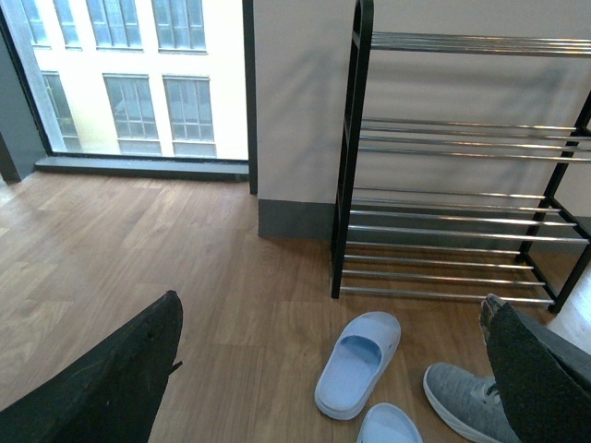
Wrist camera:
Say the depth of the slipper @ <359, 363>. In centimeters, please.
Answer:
63.0
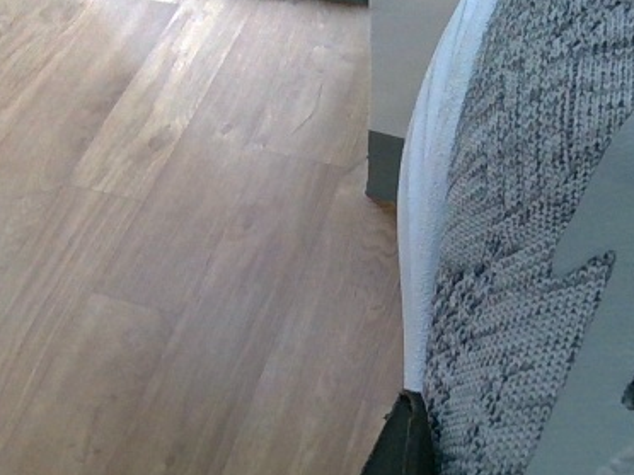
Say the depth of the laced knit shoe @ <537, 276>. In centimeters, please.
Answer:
8.2
